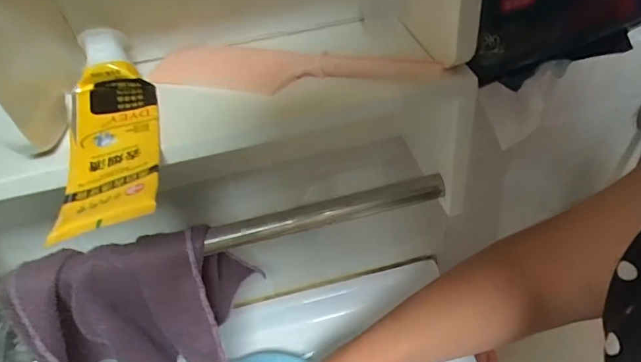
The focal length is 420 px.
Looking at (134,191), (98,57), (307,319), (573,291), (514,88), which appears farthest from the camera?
(307,319)

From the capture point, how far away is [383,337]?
0.363 m

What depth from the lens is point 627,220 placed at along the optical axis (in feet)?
0.850

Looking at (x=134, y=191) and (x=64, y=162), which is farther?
(x=64, y=162)

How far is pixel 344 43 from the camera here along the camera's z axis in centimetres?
33.0

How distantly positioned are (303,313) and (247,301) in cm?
7.0

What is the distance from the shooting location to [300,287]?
0.533 metres

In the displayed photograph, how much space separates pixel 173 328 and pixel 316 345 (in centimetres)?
24.4

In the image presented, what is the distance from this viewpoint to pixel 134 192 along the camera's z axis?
0.204 meters

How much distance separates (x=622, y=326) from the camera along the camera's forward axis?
20.2 cm

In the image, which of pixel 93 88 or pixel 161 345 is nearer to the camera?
pixel 93 88

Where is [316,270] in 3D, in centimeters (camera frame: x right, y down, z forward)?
(-0.4, 11.0, 52.6)

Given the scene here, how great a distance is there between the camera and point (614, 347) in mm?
202

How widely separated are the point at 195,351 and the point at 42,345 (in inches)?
3.98

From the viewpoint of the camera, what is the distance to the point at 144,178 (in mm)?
211

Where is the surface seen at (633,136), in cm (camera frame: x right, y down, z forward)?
(36.1, -5.1, 46.6)

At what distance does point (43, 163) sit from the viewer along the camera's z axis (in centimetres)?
23.8

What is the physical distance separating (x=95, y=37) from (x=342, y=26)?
165 mm

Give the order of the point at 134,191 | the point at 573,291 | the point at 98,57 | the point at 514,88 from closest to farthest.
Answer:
the point at 134,191
the point at 98,57
the point at 573,291
the point at 514,88

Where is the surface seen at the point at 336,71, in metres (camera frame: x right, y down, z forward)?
(0.010, -0.067, 0.259)

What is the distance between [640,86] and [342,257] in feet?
1.228

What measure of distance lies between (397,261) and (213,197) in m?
0.249

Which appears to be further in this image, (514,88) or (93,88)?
(514,88)
